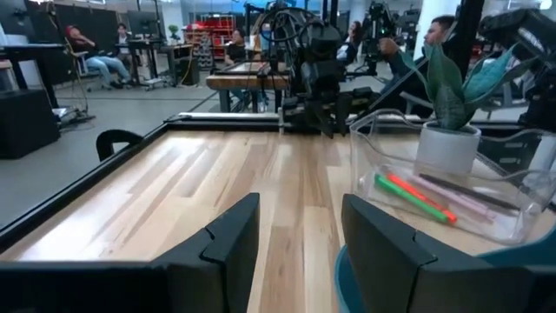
Give the two-axis move, ignoring depth, that centers the gripper on the pink pen at [479, 209]. Measure in inches. 11.2 in right and 6.1 in down
How far forward of the tool tip is the green pen at [383, 182], along the tool axis in inches? around 13.4 in
Teleop check — nudging the hand 5 in forward, would it still be short of the pink pen at [479, 209]? yes
Tell me whether the green pen at [383, 182] sits left of the fingers. no
